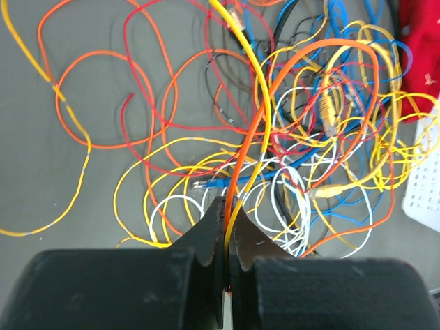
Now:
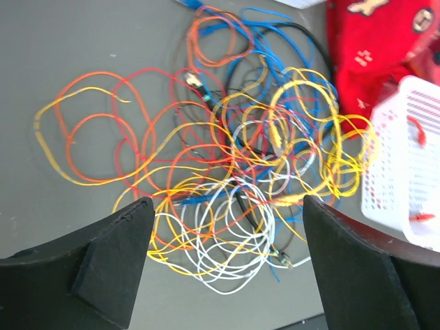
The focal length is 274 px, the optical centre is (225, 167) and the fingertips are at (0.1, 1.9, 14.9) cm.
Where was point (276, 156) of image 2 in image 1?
[324, 135]
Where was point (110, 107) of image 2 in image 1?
[120, 43]
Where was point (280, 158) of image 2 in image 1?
[329, 139]
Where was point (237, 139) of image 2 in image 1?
[280, 109]
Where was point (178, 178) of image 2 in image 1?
[204, 153]
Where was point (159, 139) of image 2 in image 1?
[183, 98]
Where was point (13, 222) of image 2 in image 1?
out of view
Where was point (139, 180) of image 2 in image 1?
[153, 151]
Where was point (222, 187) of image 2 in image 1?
[257, 169]
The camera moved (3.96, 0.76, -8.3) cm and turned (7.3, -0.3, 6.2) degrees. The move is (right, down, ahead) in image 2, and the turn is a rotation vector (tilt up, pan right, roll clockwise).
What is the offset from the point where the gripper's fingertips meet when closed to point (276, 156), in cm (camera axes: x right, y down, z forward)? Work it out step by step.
Match in image 1: (324, 135)
Lens distortion: small
Without the rotation = (324, 135) rotated by (-7.3, 0.3, -6.2) degrees = (323, 159)
Disparity in x = 323 - 276 = 47 px
Pixels from centre = 323 - 225 = 98 px
Depth = (focal length * move right - pixels from centre * move ahead) / disparity = (274 * 3.96 - 98 * (-8.3)) / 47 = (1085.04 - (-813.4)) / 47 = 1898.44 / 47 = 40.4 cm
Right of the camera = (x - centre x) * depth / focal length = (276 - 225) * 40.4 / 274 = 7.5 cm
Down from the camera = (y - centre y) * depth / focal length = (156 - 167) * 40.4 / 274 = -1.6 cm
Offset = (right, down, depth) - fingertips = (7.5, -1.6, 40.4) - (0.1, 1.9, 14.9) = (7.4, -3.5, 25.5) cm
Between the fingers? no
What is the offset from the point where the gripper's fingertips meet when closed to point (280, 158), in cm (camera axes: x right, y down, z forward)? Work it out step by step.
Match in image 1: (329, 139)
Lens distortion: small
Without the rotation = (329, 139) rotated by (-7.3, 0.3, -6.2) degrees = (328, 163)
Disparity in x = 328 - 280 = 48 px
Pixels from centre = 328 - 225 = 103 px
Depth = (focal length * move right - pixels from centre * move ahead) / disparity = (274 * 3.96 - 103 * (-8.3)) / 48 = (1085.04 - (-854.9)) / 48 = 1939.94 / 48 = 40.4 cm
Right of the camera = (x - centre x) * depth / focal length = (280 - 225) * 40.4 / 274 = 8.1 cm
Down from the camera = (y - centre y) * depth / focal length = (158 - 167) * 40.4 / 274 = -1.3 cm
Offset = (right, down, depth) - fingertips = (8.1, -1.3, 40.4) - (0.1, 1.9, 14.9) = (8.0, -3.2, 25.5) cm
Between the fingers? no
